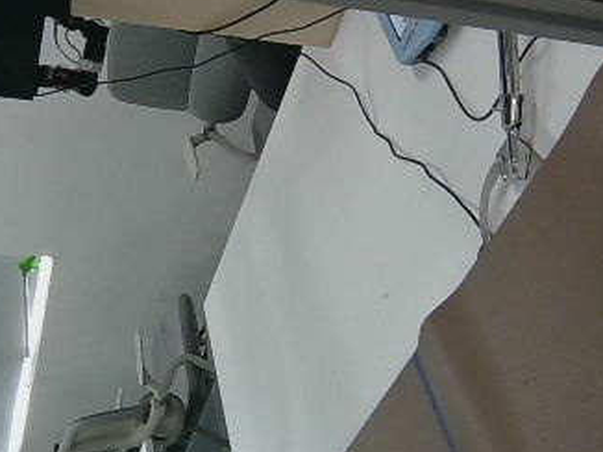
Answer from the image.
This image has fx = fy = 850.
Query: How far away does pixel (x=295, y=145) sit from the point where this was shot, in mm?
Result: I'd say 1412 millimeters.
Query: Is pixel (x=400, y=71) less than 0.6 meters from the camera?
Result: No
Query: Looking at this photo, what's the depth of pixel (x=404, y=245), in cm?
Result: It's 107.5 centimeters away.
